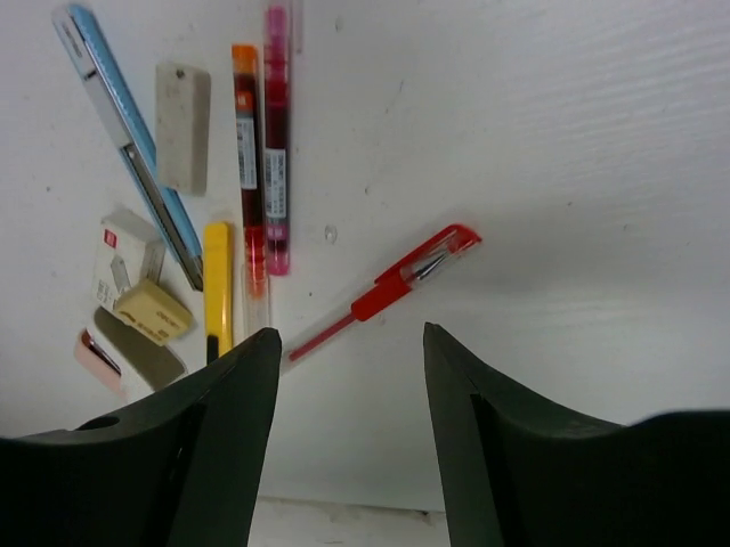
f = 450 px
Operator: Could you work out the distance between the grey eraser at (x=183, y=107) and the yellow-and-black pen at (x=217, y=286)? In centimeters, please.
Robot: about 8.5 cm
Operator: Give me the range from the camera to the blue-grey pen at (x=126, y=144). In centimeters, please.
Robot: about 21.4 cm
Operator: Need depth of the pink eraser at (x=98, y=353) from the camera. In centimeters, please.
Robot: about 26.0 cm
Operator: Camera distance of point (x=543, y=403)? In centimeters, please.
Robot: about 8.2 cm
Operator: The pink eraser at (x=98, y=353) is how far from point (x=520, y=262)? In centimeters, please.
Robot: about 23.8 cm
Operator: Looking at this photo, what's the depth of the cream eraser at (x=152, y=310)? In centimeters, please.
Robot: about 23.3 cm
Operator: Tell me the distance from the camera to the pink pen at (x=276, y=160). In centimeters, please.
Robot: about 19.1 cm
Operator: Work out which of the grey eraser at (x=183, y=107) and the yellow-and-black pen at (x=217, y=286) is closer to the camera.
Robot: the grey eraser
